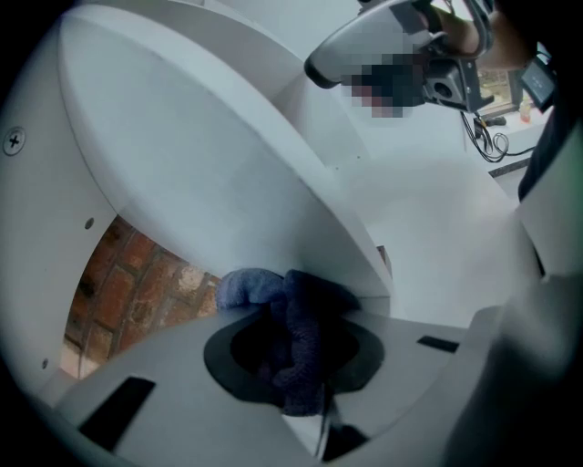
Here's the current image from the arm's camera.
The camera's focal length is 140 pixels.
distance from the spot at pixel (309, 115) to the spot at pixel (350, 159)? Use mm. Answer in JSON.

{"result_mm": 297}

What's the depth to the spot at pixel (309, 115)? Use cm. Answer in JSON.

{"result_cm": 50.9}

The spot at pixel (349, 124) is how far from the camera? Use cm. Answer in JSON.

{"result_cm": 49.3}

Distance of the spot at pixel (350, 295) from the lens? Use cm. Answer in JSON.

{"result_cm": 10.2}

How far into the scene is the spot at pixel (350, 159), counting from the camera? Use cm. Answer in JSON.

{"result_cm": 63.4}

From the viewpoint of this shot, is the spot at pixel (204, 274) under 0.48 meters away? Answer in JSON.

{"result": true}

